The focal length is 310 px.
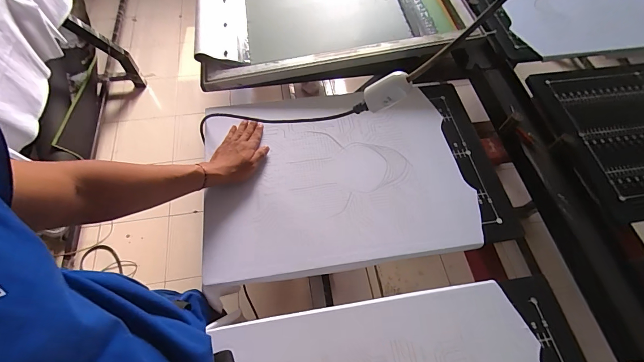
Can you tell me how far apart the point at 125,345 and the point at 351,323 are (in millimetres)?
331

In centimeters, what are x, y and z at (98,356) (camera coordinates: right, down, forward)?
(-19.1, 15.0, 26.9)

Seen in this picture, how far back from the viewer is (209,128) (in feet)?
2.380

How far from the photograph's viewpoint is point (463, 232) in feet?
1.953

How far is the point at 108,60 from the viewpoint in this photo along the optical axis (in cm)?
201.6

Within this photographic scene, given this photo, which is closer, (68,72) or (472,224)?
(472,224)

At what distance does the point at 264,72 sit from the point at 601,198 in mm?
782

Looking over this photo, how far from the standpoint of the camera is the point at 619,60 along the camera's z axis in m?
0.924

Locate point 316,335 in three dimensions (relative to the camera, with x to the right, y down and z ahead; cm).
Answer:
(-0.9, 25.0, 50.8)

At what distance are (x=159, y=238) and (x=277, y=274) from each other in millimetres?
1237

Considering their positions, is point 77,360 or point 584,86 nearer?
point 77,360

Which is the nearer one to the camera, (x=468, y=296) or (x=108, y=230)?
(x=468, y=296)

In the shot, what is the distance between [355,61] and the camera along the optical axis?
0.756m

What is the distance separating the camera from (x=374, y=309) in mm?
526

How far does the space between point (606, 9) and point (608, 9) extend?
0.011 meters

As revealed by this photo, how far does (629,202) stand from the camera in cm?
65.2

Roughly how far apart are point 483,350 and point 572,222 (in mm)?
364

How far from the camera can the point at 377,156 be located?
0.679 metres

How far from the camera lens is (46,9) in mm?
1137

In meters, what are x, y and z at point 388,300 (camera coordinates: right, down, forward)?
(0.114, 0.204, 0.538)

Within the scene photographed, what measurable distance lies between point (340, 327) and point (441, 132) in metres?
0.466

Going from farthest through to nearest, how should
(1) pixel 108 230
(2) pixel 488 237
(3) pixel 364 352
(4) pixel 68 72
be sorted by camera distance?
(4) pixel 68 72 → (1) pixel 108 230 → (2) pixel 488 237 → (3) pixel 364 352

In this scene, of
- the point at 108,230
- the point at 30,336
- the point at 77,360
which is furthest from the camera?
the point at 108,230
